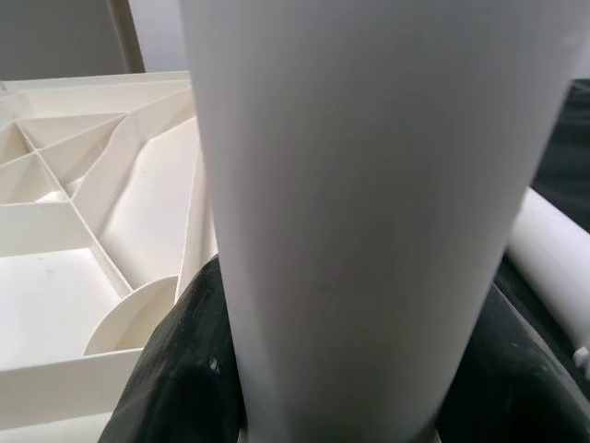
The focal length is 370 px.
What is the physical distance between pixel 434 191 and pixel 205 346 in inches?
1.58

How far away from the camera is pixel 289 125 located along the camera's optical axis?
0.05 metres

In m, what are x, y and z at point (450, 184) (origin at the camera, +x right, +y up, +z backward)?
(0.020, 0.004, -0.048)

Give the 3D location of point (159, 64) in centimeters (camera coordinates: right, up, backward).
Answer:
(-18.8, 21.2, -51.8)

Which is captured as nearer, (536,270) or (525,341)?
(525,341)

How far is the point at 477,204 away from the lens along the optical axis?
0.05 metres

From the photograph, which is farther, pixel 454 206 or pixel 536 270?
pixel 536 270

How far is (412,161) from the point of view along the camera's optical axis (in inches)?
1.81

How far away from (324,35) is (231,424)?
0.06 metres

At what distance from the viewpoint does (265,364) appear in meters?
0.06

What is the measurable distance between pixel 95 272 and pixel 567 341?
233 mm

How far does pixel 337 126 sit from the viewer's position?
45 millimetres

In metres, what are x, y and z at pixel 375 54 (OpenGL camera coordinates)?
(0.009, 0.018, -0.041)

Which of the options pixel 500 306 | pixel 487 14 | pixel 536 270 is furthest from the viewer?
pixel 536 270

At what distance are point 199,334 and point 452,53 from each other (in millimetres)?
52

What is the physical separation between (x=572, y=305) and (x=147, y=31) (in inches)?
21.54

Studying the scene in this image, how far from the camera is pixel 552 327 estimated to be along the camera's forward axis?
16.5 centimetres

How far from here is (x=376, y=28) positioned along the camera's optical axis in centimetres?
3.9

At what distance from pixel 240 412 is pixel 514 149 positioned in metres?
0.06

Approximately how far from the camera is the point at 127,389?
5.7 centimetres

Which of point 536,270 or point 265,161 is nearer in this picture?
point 265,161

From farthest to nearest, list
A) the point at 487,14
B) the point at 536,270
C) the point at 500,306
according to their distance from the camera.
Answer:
1. the point at 536,270
2. the point at 500,306
3. the point at 487,14

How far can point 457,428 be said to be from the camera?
0.195 feet
